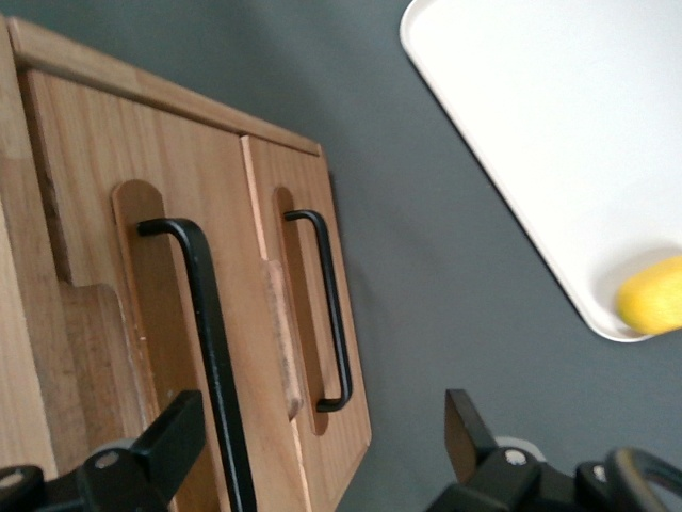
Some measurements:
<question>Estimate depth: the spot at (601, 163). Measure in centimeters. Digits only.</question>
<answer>36.7</answer>
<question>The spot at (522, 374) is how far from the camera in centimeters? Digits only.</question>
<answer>41.3</answer>
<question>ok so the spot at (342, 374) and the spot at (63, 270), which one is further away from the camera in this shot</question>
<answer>spot at (342, 374)</answer>
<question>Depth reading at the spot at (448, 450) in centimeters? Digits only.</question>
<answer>13.4</answer>
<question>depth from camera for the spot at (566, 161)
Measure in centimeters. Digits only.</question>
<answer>37.6</answer>
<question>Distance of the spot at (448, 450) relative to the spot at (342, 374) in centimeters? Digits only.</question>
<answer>20.3</answer>
